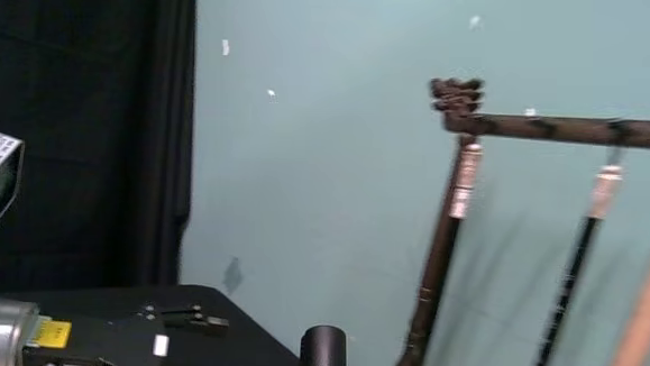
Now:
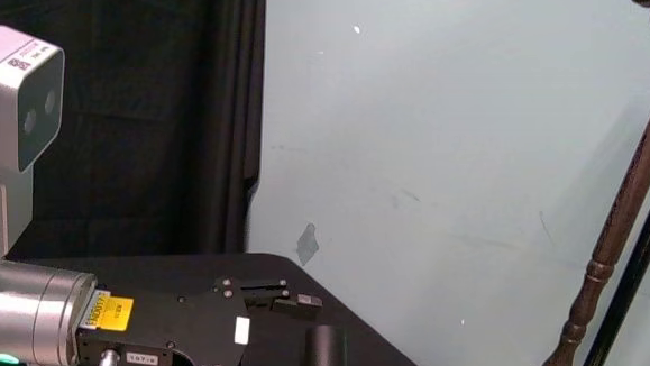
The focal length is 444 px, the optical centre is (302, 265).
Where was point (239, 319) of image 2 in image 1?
[159, 337]
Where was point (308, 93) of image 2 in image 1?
[232, 142]
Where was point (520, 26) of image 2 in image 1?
[388, 105]
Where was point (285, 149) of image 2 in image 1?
[213, 190]
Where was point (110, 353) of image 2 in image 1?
[51, 365]
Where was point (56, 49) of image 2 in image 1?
[18, 142]
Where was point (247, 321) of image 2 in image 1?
[165, 338]
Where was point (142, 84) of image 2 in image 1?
[77, 129]
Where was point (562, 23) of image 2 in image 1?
[415, 106]
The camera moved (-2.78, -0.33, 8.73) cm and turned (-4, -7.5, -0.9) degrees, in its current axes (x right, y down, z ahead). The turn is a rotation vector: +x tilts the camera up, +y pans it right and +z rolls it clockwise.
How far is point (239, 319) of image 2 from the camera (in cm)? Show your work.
Same point in image 1: (159, 337)
Lens distortion: small
Without the rotation = (159, 337) rotated by (4, 7.5, 0.9) degrees = (221, 302)
Disparity in x = 221 − 239 = -18 px
Pixels from centre = 221 − 302 = -81 px
Depth = (focal length × move right − pixels from centre × move ahead) ÷ disparity = (444 × (-2.78) − (-81) × 8.73) ÷ (-18) = (-1234.32 − (-707.13)) ÷ (-18) = -527.19 ÷ (-18) = 29.3 cm
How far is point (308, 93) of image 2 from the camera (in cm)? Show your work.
Same point in image 1: (232, 142)
Lens distortion: small
Without the rotation = (232, 142) rotated by (4, 7.5, 0.9) degrees = (292, 109)
Disparity in x = 292 − 308 = -16 px
Pixels from centre = 292 − 302 = -10 px
Depth = (focal length × move right − pixels from centre × move ahead) ÷ disparity = (444 × (-2.78) − (-10) × 8.73) ÷ (-16) = (-1234.32 − (-87.3)) ÷ (-16) = -1147.02 ÷ (-16) = 71.7 cm
